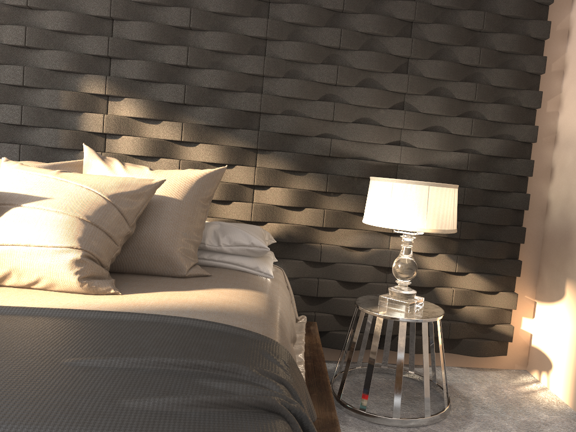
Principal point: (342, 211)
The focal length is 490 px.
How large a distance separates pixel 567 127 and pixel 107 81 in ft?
8.37

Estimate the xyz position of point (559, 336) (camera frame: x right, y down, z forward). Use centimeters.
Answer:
(121, 70, 276)

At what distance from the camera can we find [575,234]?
2.70 metres

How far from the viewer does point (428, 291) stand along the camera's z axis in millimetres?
2911

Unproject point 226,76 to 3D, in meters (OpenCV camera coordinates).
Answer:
(-0.62, -0.72, 2.64)

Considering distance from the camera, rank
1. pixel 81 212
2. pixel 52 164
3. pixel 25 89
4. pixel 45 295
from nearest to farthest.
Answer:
pixel 45 295
pixel 81 212
pixel 52 164
pixel 25 89

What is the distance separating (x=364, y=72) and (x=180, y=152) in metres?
1.10

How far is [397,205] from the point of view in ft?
7.35

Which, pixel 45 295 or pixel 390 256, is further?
pixel 390 256

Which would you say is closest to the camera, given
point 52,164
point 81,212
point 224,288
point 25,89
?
point 81,212

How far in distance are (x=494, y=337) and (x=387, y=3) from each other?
80.3 inches

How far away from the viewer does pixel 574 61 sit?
2.86m

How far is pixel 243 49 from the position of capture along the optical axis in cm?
266

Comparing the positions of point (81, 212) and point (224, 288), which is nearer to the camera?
point (81, 212)

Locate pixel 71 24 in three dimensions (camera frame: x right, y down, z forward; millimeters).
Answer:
(-1385, -954, 2529)

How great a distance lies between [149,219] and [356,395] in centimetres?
134

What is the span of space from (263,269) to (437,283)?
112 cm

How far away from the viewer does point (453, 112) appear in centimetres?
282

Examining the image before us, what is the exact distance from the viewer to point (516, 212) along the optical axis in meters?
2.94

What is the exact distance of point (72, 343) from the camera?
3.85 ft

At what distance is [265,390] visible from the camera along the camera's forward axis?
43.3 inches

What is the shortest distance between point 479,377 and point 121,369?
7.61 ft

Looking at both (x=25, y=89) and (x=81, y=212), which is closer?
(x=81, y=212)
